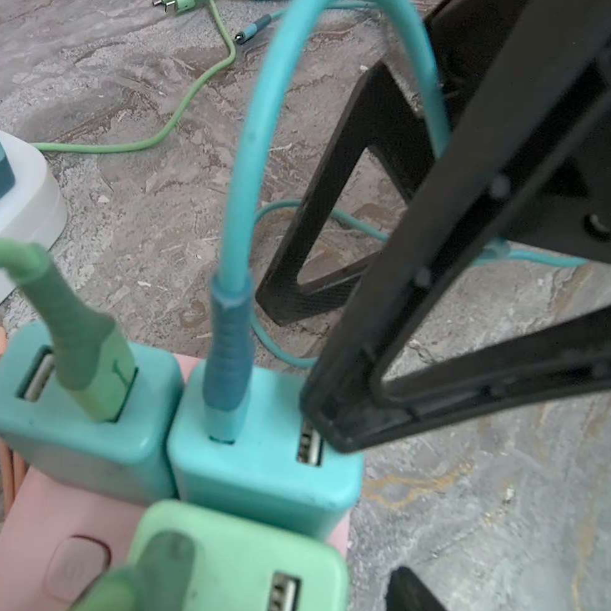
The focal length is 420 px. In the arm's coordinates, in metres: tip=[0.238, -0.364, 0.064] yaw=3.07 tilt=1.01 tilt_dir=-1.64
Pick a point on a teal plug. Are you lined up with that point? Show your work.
Teal plug: pixel (278, 478)
Going straight down, the gripper lands at: (249, 594)
Gap right in the picture ≈ 0.006 m
Gap up in the picture ≈ 0.017 m
Picture right, in the arm's axes = (cos(yaw), sin(yaw)) = (cos(3.07), sin(3.07)) = (-0.997, 0.072)
Picture up, in the arm's axes = (-sin(yaw), cos(yaw)) = (-0.072, -0.997)
Move = gap right × picture right + gap up × picture up = 0.006 × (-0.997, 0.072) + 0.017 × (-0.072, -0.997) = (-0.007, -0.017) m
Target = tip + move = (0.238, -0.364) + (-0.007, -0.017) = (0.231, -0.381) m
Distance to move = √((-0.007)² + (-0.017)²) = 0.018 m
Lined up (within 0.02 m)? 0.018 < 0.02, so yes
